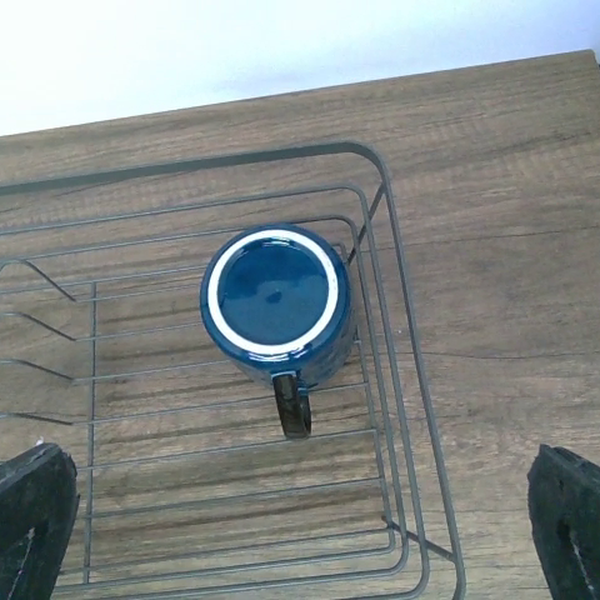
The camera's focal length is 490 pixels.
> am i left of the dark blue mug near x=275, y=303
no
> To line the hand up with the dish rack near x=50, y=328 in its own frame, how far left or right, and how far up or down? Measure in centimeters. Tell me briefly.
Move 18 centimeters to the left and 10 centimeters down.
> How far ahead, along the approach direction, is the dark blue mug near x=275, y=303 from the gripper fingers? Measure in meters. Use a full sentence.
Projected onto the approach axis, the distance from the fingertips to the dark blue mug near x=275, y=303 comes to 0.16 meters.
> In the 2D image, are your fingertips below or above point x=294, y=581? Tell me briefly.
The fingertips appear above point x=294, y=581 in the 2D image.
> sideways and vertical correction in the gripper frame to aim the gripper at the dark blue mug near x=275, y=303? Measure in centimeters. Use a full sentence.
Move the gripper 1 centimeter to the left and 4 centimeters down.
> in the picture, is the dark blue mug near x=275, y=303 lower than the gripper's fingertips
No.
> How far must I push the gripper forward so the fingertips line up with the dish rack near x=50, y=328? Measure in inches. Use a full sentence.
The forward distance from the fingertips along the tool axis to the dish rack near x=50, y=328 is 10 inches.
